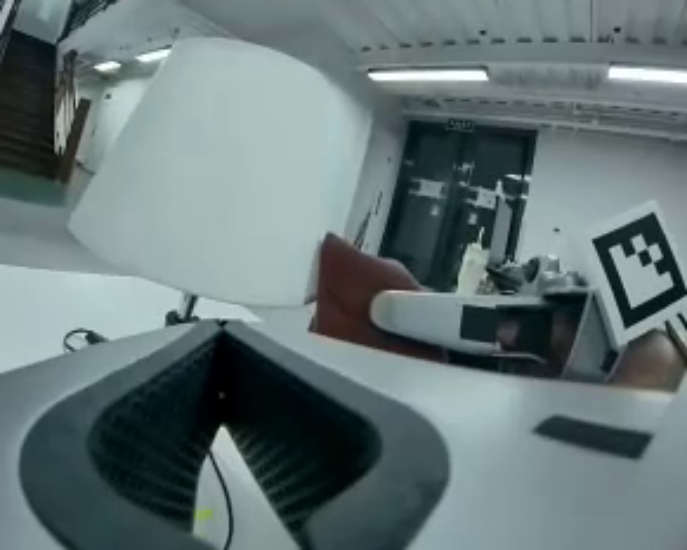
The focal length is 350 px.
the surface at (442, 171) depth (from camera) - 4.8 m
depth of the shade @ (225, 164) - 0.2 m
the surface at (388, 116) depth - 4.6 m
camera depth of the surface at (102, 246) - 0.2 m
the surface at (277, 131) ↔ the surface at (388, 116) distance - 4.9 m
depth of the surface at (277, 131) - 0.2 m
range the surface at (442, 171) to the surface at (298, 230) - 4.9 m
